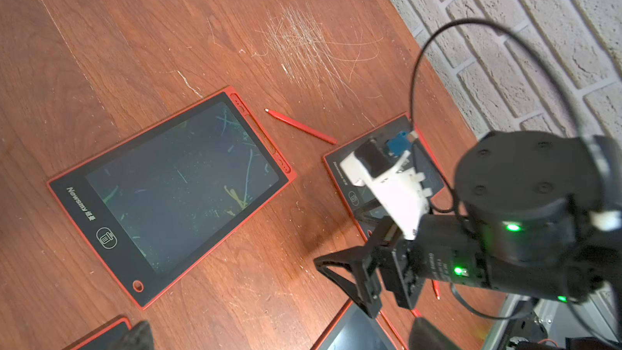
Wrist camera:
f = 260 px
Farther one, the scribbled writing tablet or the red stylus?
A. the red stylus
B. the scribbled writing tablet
A
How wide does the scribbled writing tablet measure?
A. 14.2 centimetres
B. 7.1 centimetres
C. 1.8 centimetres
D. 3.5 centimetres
A
